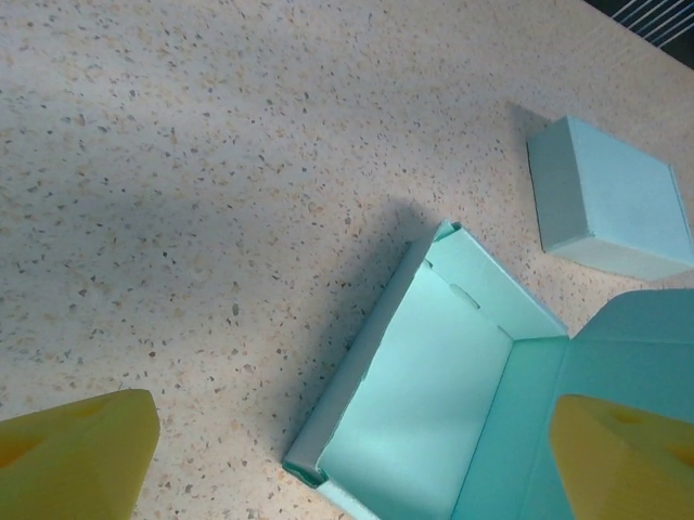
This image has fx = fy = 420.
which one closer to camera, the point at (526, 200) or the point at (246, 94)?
The point at (246, 94).
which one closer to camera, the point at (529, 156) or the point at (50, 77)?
The point at (50, 77).
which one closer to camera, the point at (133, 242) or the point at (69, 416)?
The point at (69, 416).
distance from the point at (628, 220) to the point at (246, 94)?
30 cm.
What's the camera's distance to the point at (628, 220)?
33 cm.
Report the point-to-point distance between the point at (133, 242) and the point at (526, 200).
29 cm.
